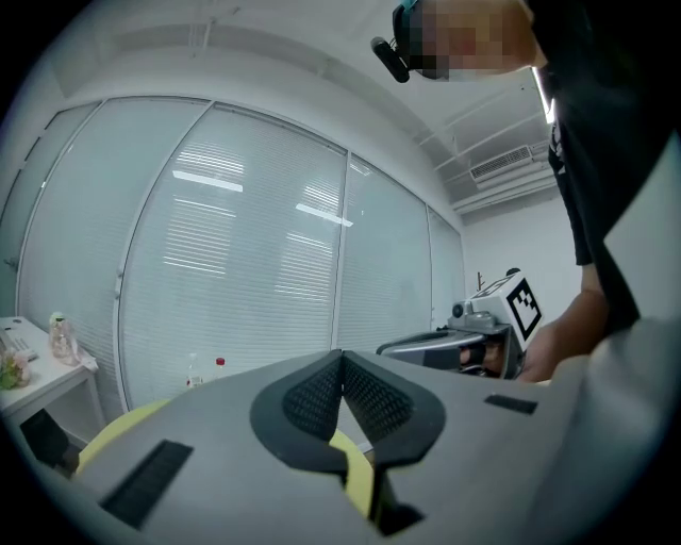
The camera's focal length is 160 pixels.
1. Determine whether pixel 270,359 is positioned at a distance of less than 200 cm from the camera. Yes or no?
Yes.
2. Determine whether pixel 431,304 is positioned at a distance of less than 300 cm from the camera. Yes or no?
Yes.
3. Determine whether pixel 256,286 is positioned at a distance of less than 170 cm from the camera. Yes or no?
Yes.
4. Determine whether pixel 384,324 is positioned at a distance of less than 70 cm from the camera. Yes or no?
No.
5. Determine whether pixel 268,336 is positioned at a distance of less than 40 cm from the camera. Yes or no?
No.
